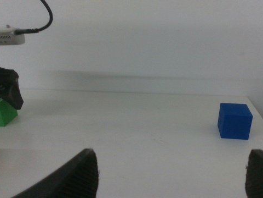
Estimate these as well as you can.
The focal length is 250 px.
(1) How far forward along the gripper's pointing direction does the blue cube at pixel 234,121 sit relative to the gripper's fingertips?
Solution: roughly 32.5 centimeters
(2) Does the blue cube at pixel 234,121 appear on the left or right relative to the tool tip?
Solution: right
